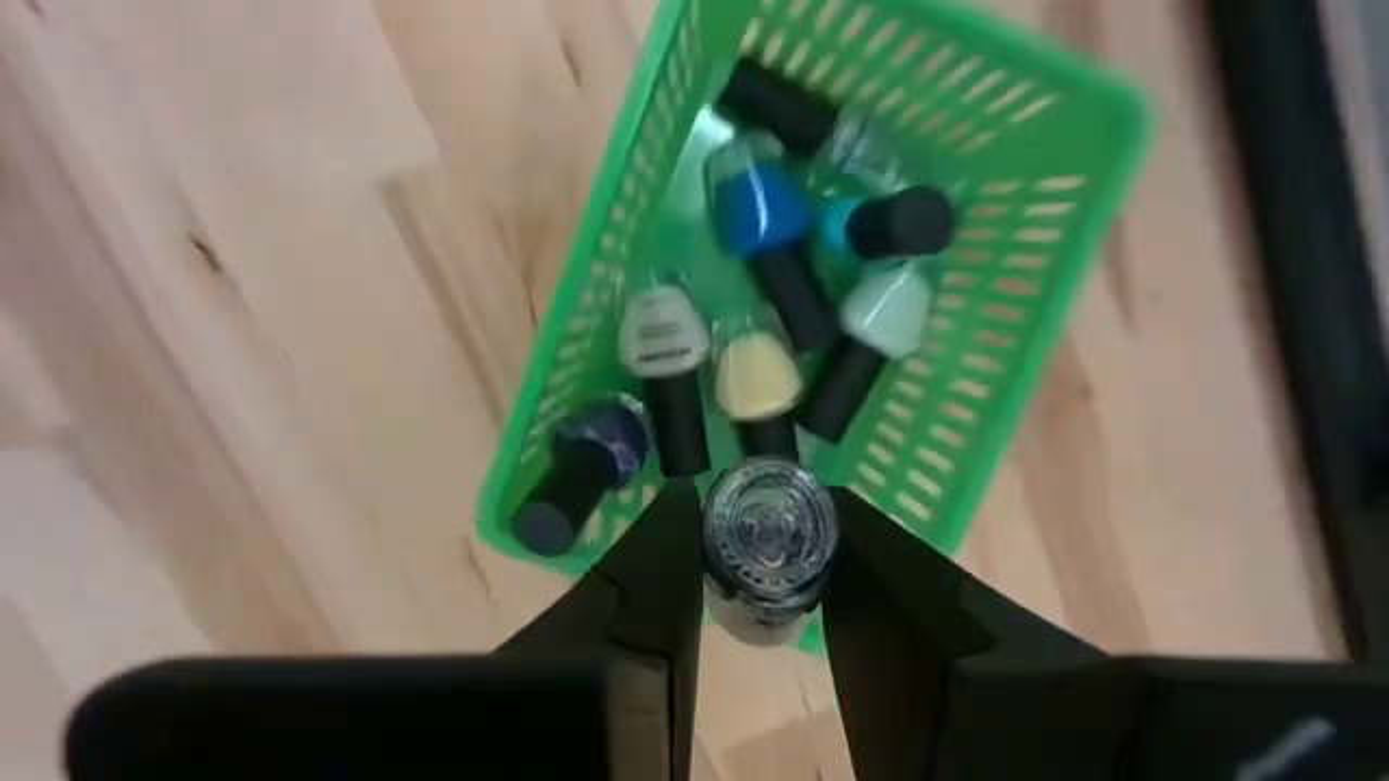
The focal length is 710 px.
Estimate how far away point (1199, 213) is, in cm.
22.5
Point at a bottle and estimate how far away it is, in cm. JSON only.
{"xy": [600, 432], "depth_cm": 18.8}
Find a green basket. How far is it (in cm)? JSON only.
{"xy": [1014, 126], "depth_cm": 18.3}
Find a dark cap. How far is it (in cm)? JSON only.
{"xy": [765, 100], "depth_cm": 19.1}
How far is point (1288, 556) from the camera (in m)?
0.251
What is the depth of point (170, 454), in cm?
20.9
